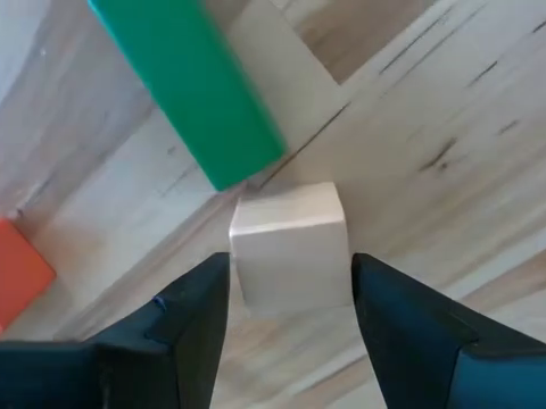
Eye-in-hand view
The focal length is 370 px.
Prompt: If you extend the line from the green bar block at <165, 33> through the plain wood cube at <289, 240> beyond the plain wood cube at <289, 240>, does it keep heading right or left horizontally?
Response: right

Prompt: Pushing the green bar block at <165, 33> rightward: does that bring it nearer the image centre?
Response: yes

